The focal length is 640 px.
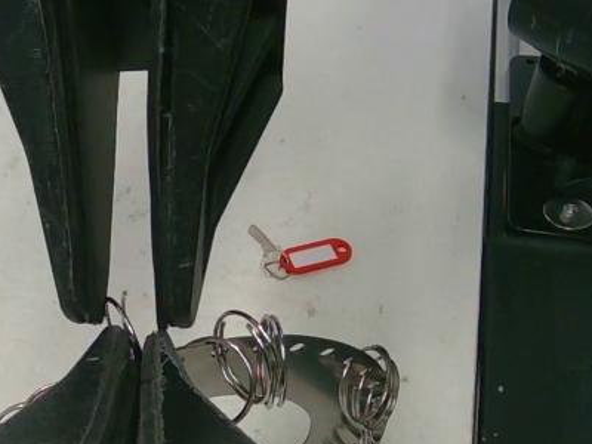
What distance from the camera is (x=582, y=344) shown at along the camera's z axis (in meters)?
0.402

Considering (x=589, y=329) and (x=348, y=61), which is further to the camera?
(x=348, y=61)

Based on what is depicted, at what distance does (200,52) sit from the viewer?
0.127 metres

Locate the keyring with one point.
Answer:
(308, 369)

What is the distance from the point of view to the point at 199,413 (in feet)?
0.294

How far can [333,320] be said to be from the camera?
1.355 ft

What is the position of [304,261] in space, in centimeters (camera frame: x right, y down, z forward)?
(0.4, 2.7, 44.2)

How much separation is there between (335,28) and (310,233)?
26.5cm

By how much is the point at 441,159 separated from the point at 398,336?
16.7 centimetres

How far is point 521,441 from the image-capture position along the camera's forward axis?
36.0 cm

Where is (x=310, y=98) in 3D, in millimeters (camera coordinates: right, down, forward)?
(9, -105, 570)

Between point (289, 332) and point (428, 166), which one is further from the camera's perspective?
point (428, 166)

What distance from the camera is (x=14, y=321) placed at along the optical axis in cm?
40.6

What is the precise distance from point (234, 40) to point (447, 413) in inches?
11.69

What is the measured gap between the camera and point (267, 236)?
18.17 inches

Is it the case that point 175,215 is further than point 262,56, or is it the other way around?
point 262,56

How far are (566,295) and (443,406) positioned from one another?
11.1 centimetres

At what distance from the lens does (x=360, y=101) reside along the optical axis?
1.858ft
